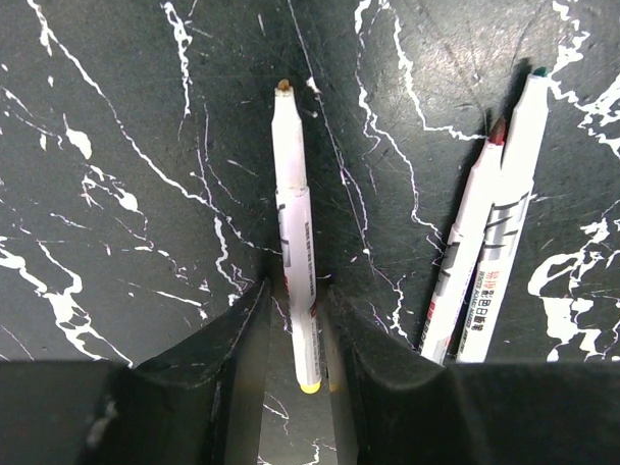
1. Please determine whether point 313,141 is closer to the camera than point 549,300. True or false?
true
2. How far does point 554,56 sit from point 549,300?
9.1 cm or so.
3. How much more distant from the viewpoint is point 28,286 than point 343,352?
Something like 6.6 cm.
